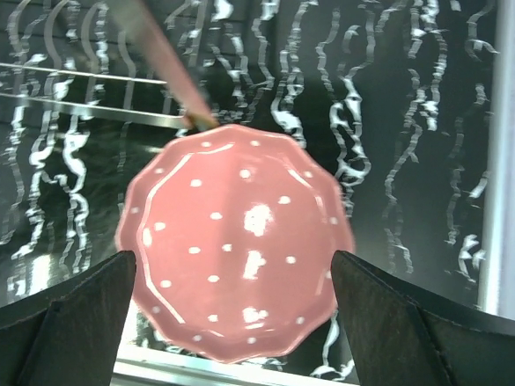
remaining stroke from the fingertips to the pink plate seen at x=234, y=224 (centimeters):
10
